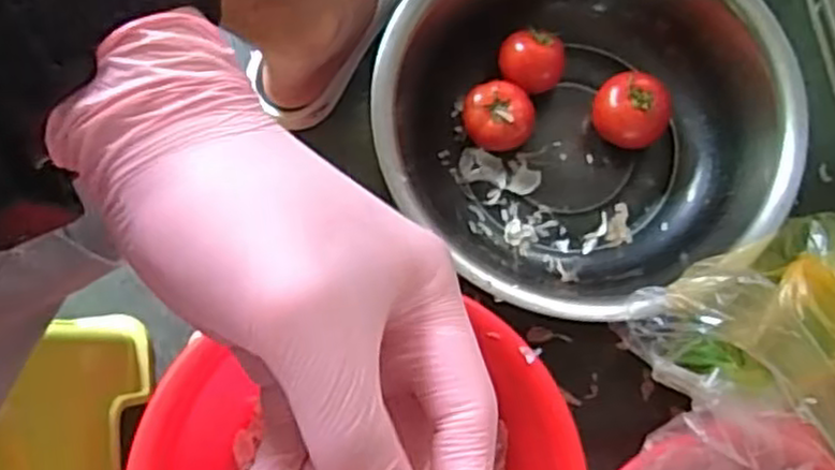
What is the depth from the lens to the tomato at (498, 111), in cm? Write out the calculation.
Opposite edges: (461, 116), (535, 116)
Actual size parallel to the image plane ≈ 7.2 cm
Apparent size = 535 - 461 = 74 px
Focal length ≈ 780 px
Depth = focal length × actual size / apparent size = 780 × 7.2 / 74 = 75.9 cm
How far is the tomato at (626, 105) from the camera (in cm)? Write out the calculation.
Opposite edges: (591, 110), (671, 110)
Actual size parallel to the image plane ≈ 7.9 cm
Apparent size = 671 - 591 = 80 px
Depth = focal length × actual size / apparent size = 780 × 7.9 / 80 = 77.0 cm
